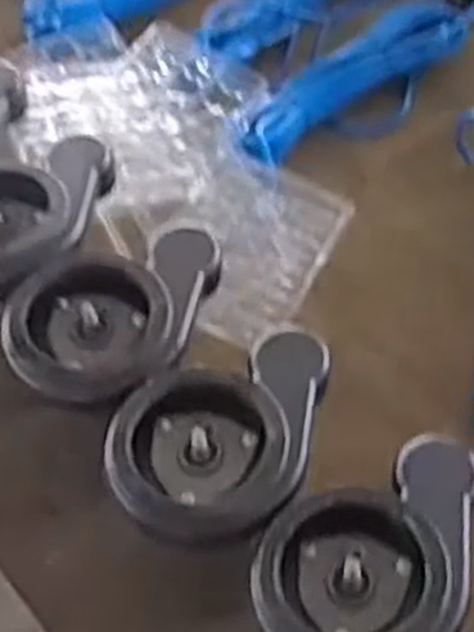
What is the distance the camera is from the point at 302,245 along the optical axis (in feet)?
3.002

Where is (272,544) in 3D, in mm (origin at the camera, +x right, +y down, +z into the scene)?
(22, 135, 593)

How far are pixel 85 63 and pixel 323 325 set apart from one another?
1.404 ft

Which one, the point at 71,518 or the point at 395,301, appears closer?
the point at 71,518

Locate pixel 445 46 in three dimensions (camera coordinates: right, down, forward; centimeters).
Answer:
(24.3, -31.4, 113.0)

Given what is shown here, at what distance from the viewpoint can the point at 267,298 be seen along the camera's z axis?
0.908m

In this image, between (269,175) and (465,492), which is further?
(269,175)

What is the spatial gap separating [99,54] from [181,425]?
0.602 metres

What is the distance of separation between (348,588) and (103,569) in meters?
0.257

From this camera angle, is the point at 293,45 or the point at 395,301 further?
the point at 293,45

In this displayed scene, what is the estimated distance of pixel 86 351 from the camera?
0.706 m

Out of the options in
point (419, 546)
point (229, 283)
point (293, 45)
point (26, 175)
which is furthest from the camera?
point (293, 45)

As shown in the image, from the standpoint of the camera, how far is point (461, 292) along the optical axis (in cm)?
99.3

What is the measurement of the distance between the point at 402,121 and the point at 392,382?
0.382m

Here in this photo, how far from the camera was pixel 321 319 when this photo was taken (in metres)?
0.910

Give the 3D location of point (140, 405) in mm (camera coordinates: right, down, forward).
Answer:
(-61, 57, 648)

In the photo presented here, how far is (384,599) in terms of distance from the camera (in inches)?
23.17

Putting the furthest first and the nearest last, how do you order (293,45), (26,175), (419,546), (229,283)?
(293,45), (229,283), (26,175), (419,546)

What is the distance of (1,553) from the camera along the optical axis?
2.660 ft

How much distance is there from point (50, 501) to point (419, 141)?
22.28 inches

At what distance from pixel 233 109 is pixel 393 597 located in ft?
1.826

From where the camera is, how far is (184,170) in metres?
0.973

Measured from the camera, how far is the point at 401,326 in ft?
2.984
